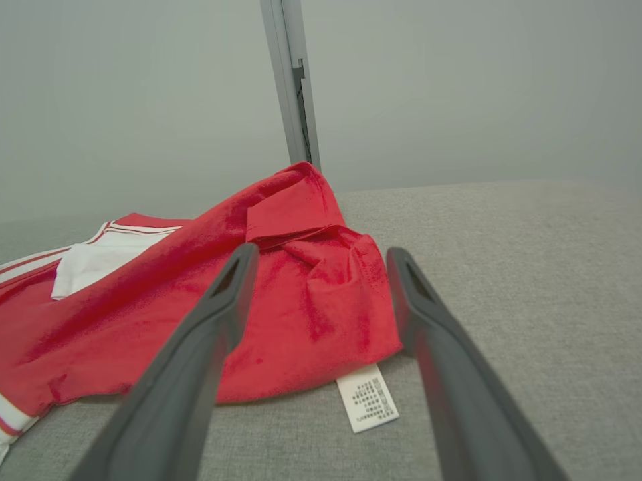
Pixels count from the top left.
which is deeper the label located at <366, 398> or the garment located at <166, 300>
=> garment
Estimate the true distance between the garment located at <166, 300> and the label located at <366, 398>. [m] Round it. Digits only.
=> 0.17
